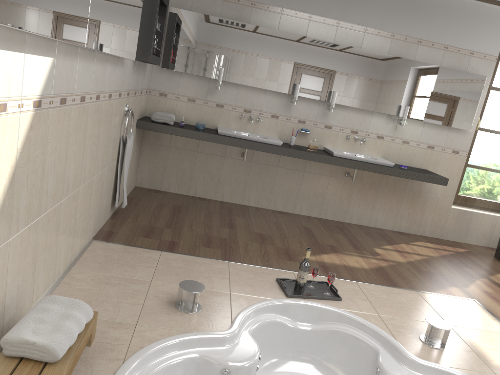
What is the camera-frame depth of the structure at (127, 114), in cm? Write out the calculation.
Edge pixels: (127, 103), (124, 142)
Physical size across the line of sight ≈ 32.4 cm
Size in pixels = √((127 − 124)² + (142 − 103)²) = 39 px
Focal length ≈ 430 px
Depth = focal length × physical size / size in pixels = 430 × 32.4 / 39 = 357.2 cm
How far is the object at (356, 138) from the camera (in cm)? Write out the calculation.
Edge pixels: (346, 137), (367, 141)
Physical size across the line of sight ≈ 23.5 cm
Size in pixels = √((367 − 346)² + (141 − 137)²) = 21 px
Depth = focal length × physical size / size in pixels = 430 × 23.5 / 21 = 481.2 cm
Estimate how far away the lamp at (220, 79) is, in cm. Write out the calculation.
Edge pixels: (221, 66), (218, 89)
Physical size across the line of sight ≈ 23.4 cm
Size in pixels = √((221 − 218)² + (89 − 66)²) = 23 px
Depth = focal length × physical size / size in pixels = 430 × 23.4 / 23 = 437.5 cm
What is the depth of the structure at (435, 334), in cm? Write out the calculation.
Edge pixels: (439, 318), (430, 346)
Physical size across the line of sight ≈ 18.1 cm
Size in pixels = √((439 − 430)² + (346 − 318)²) = 29 px
Depth = focal length × physical size / size in pixels = 430 × 18.1 / 29 = 268.4 cm
